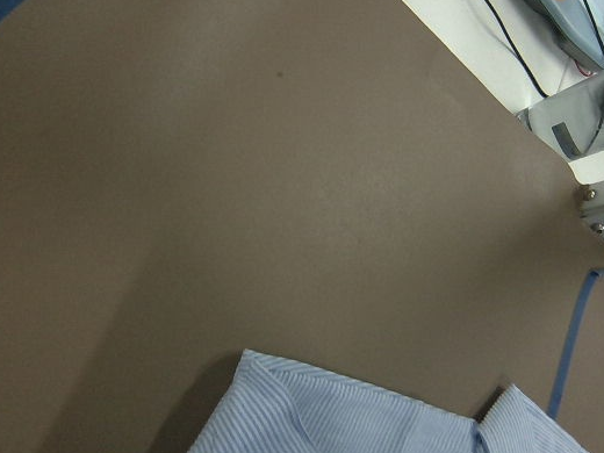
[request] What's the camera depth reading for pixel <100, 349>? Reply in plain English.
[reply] It's 23.5 cm away.
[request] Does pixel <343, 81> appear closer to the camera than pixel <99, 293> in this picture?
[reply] Nope
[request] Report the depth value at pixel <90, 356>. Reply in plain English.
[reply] The depth is 23.2 cm.
